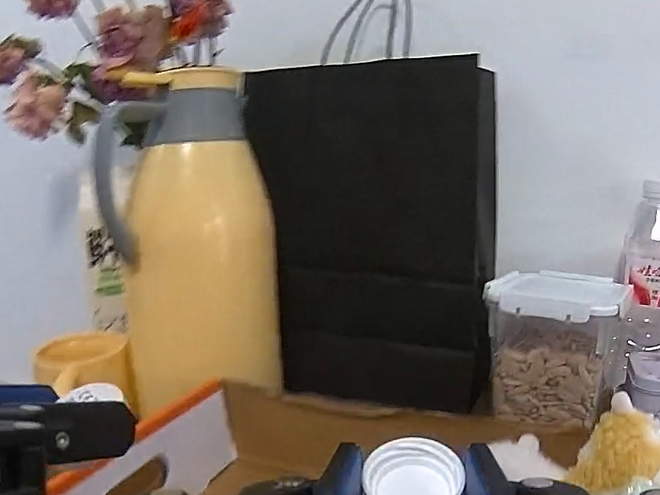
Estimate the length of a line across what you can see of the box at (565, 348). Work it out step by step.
Actual size ≈ 10.5 cm
Edges: (490, 342), (609, 353)
Apparent size = √((609 - 490)² + (353 - 342)²) = 120 px
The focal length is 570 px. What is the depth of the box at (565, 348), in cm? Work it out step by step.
Depth = focal length × actual size / apparent size = 570 × 10.5 / 120 = 49.9 cm
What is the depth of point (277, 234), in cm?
56.0
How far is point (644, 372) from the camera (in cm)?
47.2
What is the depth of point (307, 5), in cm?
59.0
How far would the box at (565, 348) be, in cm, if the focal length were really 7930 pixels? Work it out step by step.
Depth = focal length × actual size / apparent size = 7930 × 10.5 / 120 = 693.9 cm
